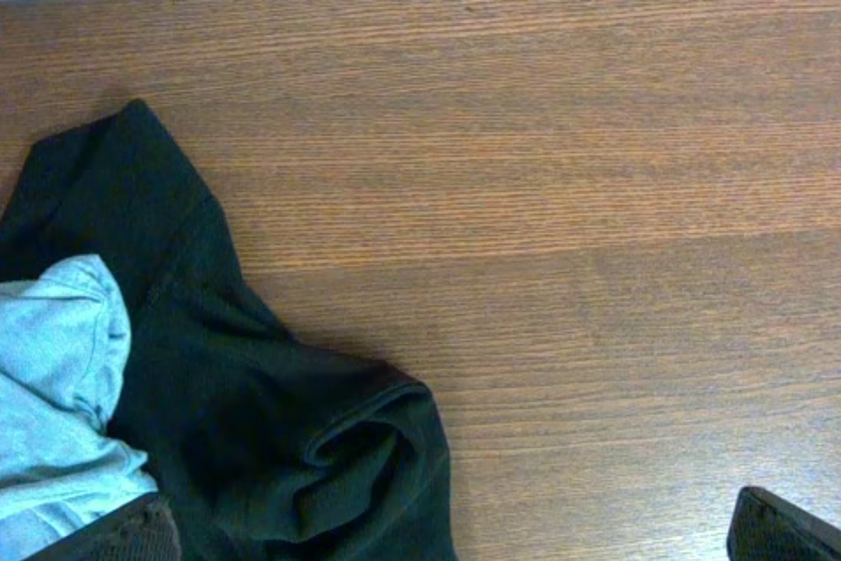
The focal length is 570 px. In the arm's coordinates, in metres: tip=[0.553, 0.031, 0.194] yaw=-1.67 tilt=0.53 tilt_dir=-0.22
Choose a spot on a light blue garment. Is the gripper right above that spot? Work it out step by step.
Light blue garment: at (11, 473)
Spot straight below the gripper: (428, 417)
Error right in the image: about -0.175 m
Error up in the image: about -0.022 m
Image right, in the arm's axes = (cos(yaw), sin(yaw)) = (cos(-1.67), sin(-1.67)) = (-0.099, -0.995)
Image up, in the arm's axes = (-sin(yaw), cos(yaw)) = (0.995, -0.099)
Move = error right * image right + error up * image up = -0.175 * (-0.099, -0.995) + (-0.022) * (0.995, -0.099) = (-0.005, 0.176) m
Target = tip + move = (0.553, 0.031) + (-0.005, 0.176) = (0.548, 0.207) m
Length of the move = sqrt((-0.005)^2 + 0.176^2) = 0.176 m
Lined up (within 0.02 m)? 0.176 >= 0.02, so no
